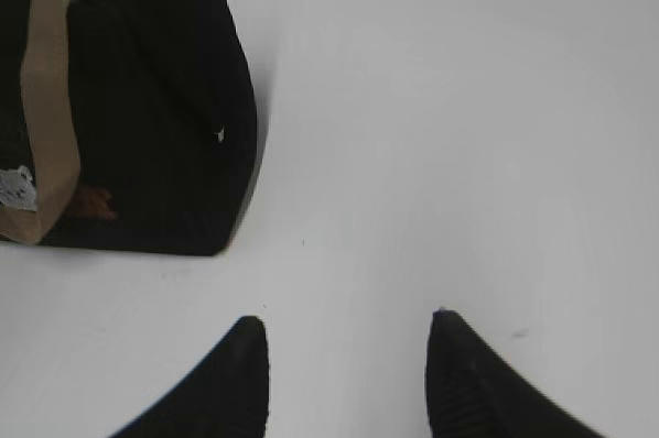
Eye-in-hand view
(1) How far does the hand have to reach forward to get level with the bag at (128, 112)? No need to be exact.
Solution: 21cm
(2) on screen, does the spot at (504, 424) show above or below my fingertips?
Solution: below
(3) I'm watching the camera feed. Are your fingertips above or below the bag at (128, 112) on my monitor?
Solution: below
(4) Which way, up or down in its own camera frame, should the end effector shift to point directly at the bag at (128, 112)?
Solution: up
